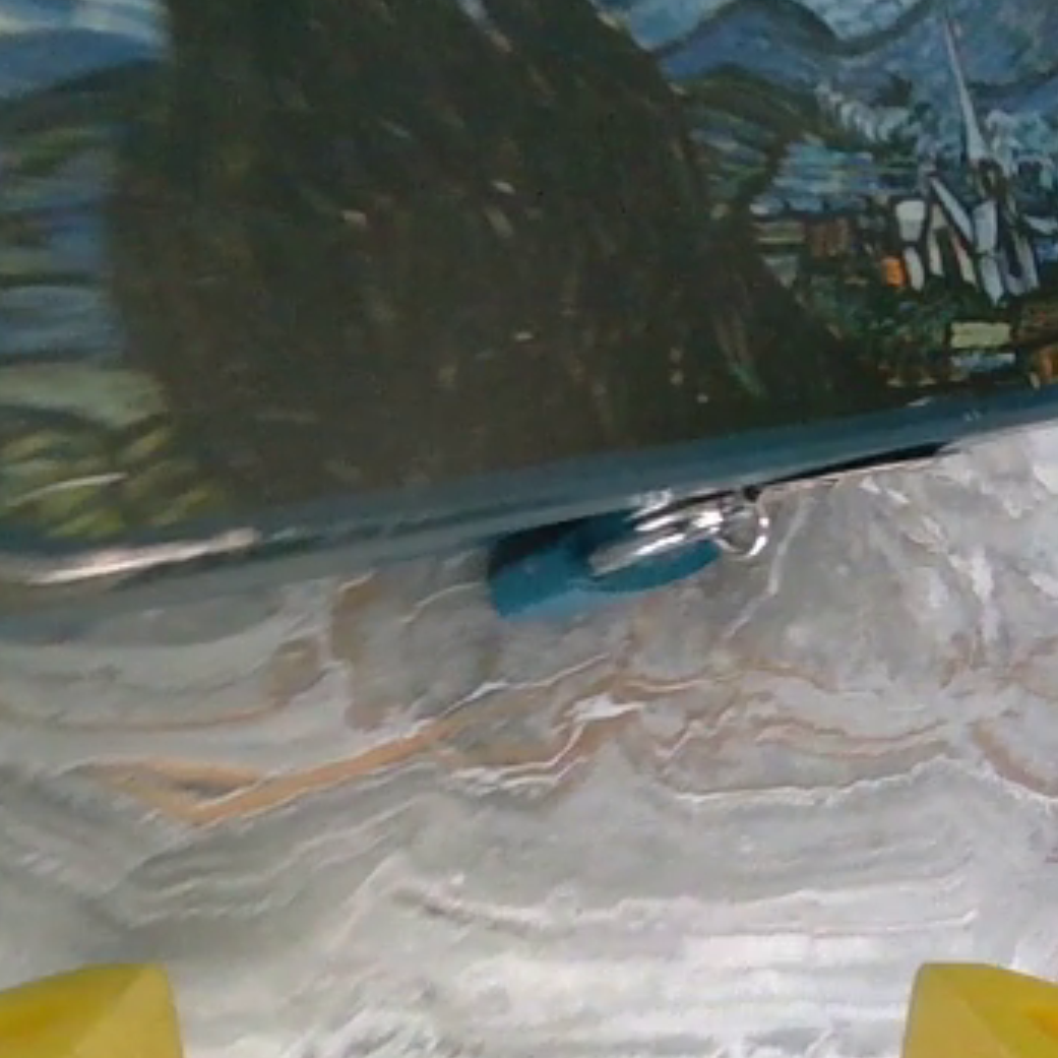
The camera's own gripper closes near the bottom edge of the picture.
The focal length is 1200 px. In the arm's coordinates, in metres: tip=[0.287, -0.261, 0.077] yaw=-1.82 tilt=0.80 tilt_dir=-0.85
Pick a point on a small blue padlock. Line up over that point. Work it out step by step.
Small blue padlock: at (599, 559)
Going straight down, the gripper lands at: (286, 951)
Error right in the picture ≈ 0.031 m
Error up in the picture ≈ 0.048 m
Picture right, in the arm's axes = (cos(yaw), sin(yaw)) = (cos(-1.82), sin(-1.82)) = (-0.247, -0.969)
Picture up, in the arm's axes = (-sin(yaw), cos(yaw)) = (0.969, -0.247)
Move = error right × picture right + error up × picture up = 0.031 × (-0.247, -0.969) + 0.048 × (0.969, -0.247) = (0.039, -0.042) m
Goal = tip + move = (0.287, -0.261) + (0.039, -0.042) = (0.326, -0.303) m
Length of the move = √(0.039² + (-0.042)²) = 0.057 m
Lined up already (within 0.02 m)? 0.057 ≥ 0.02, so no
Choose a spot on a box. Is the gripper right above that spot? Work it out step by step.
Box: at (449, 184)
Going straight down, the gripper lands at: (286, 951)
Error right in the picture ≈ -0.016 m, after correcting for the viewing angle (in raw pixels, the point is right of the landing spot)
Error up in the picture ≈ 0.060 m
Picture right, in the arm's axes = (cos(yaw), sin(yaw)) = (cos(-1.82), sin(-1.82)) = (-0.247, -0.969)
Picture up, in the arm's axes = (-sin(yaw), cos(yaw)) = (0.969, -0.247)
Move = error right × picture right + error up × picture up = -0.016 × (-0.247, -0.969) + 0.060 × (0.969, -0.247) = (0.062, 0.001) m
Goal = tip + move = (0.287, -0.261) + (0.062, 0.001) = (0.349, -0.260) m
Length of the move = √(0.062² + 0.001²) = 0.062 m
Lined up (within 0.02 m)? 0.062 ≥ 0.02, so no
